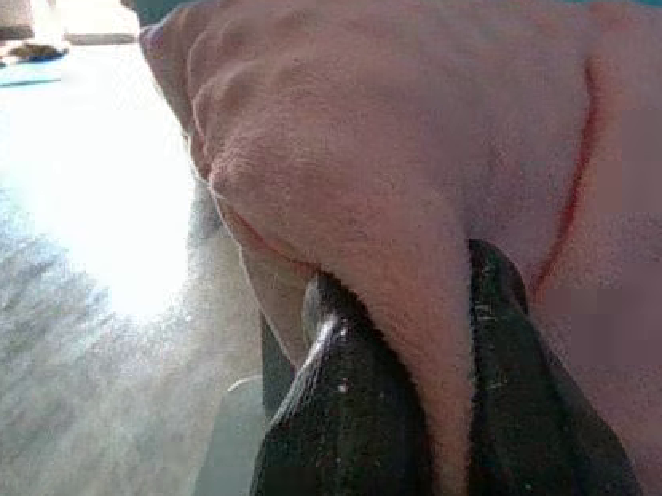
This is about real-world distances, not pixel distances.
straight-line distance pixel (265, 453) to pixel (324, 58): 6.1 cm.
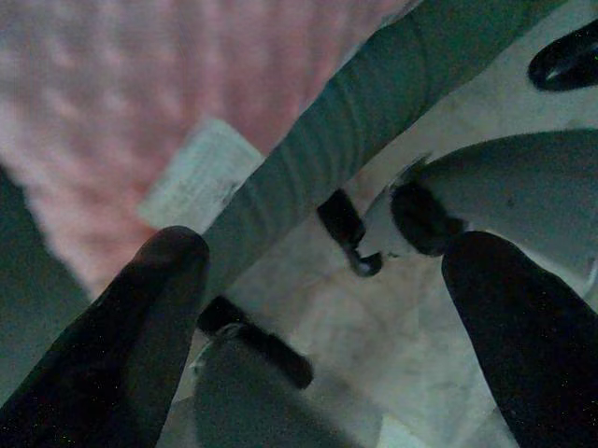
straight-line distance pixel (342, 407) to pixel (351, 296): 21.7 cm.
